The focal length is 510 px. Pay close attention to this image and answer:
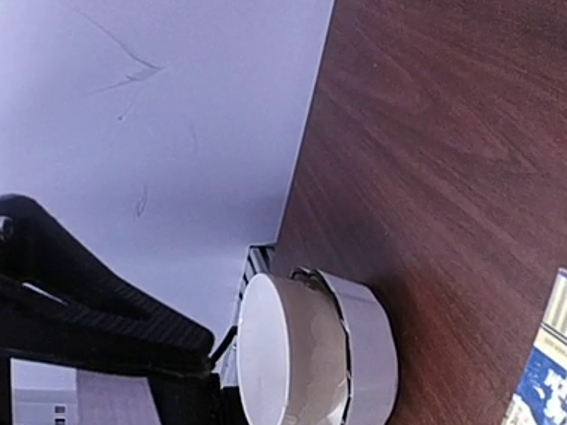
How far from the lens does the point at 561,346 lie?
0.566 ft

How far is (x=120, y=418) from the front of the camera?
81mm

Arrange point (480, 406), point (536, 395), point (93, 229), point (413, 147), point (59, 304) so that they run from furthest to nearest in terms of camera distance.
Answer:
point (93, 229), point (413, 147), point (480, 406), point (536, 395), point (59, 304)

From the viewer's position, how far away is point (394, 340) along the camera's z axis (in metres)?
0.319

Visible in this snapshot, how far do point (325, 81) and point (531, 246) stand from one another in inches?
10.62

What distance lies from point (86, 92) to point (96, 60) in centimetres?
3.4

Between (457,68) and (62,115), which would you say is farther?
(62,115)

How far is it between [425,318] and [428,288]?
0.018m

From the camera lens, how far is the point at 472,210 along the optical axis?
0.258 m

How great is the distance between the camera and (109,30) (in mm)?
441

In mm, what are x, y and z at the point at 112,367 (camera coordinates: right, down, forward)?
(-34, 31, 95)

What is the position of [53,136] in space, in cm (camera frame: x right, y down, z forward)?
(-23.6, -7.9, 48.2)

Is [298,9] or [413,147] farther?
[298,9]

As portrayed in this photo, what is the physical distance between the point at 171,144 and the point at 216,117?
0.181 ft

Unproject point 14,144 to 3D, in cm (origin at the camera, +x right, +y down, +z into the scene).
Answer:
(-27.7, -7.3, 47.2)

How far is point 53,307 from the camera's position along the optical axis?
94 mm

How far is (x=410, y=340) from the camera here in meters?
0.303

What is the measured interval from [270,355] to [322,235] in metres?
0.130

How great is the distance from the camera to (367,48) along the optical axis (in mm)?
368

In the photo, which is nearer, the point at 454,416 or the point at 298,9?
the point at 454,416

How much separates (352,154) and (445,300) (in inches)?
6.01

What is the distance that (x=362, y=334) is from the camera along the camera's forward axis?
29.9cm

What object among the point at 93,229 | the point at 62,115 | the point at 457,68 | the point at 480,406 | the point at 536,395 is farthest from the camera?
the point at 93,229
